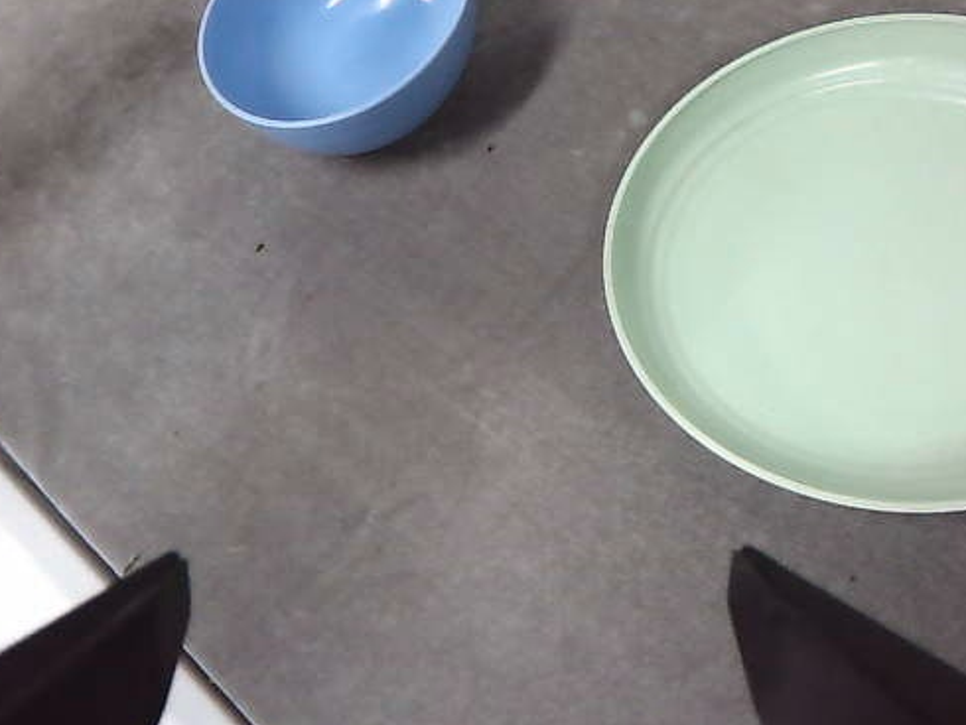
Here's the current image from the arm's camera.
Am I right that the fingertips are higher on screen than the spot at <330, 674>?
yes
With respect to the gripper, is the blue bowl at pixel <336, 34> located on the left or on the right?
left
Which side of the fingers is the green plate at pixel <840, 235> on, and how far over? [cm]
right by 14.7 cm
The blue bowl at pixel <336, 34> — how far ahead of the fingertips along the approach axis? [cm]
about 39.5 cm
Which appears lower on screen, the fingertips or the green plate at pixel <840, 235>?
the fingertips
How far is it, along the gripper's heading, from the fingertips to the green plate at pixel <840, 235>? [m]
about 0.236 m
